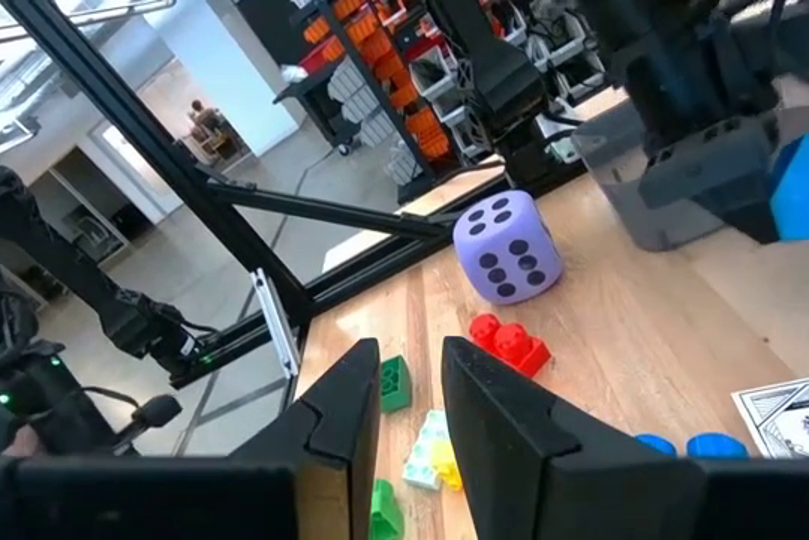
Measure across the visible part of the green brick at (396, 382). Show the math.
Real size ≈ 5.2 cm
Opposite edges: (396, 356), (396, 410)
Size in the image = 410 − 356 = 54 px
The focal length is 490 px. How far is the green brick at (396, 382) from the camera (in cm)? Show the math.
Distance from the camera = focal length × real size ÷ size in the image = 490 × 5.2 ÷ 54 = 47.2 cm
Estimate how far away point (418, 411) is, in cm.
43.6
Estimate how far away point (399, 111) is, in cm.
252.9
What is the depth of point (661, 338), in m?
0.346
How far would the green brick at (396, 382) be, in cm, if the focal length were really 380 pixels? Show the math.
Distance from the camera = focal length × real size ÷ size in the image = 380 × 5.2 ÷ 54 = 36.6 cm
